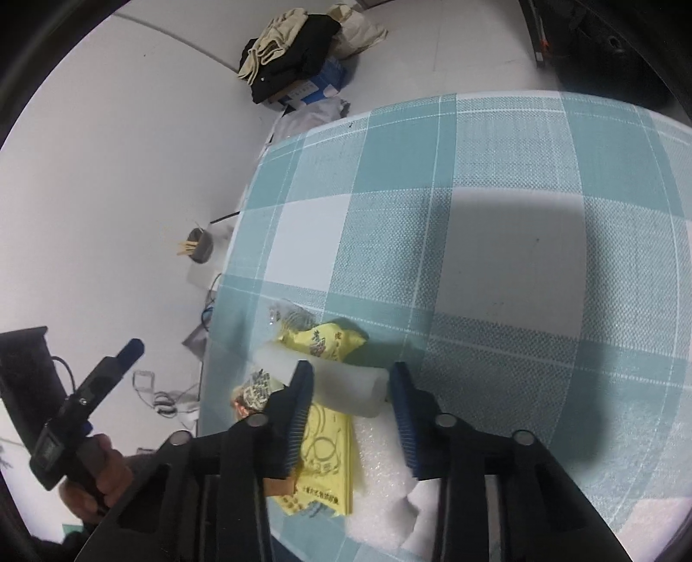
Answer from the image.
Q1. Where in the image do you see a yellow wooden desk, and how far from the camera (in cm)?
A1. This image doesn't seem to have a yellow wooden desk in it.

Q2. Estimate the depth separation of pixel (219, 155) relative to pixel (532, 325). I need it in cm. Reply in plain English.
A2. The additional distance from the camera to pixel (219, 155), beyond pixel (532, 325), is 75.4 centimeters.

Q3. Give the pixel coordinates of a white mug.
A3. I don't see the white mug anywhere in the frame.

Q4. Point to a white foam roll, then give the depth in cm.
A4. (346, 389), 11.0 centimeters

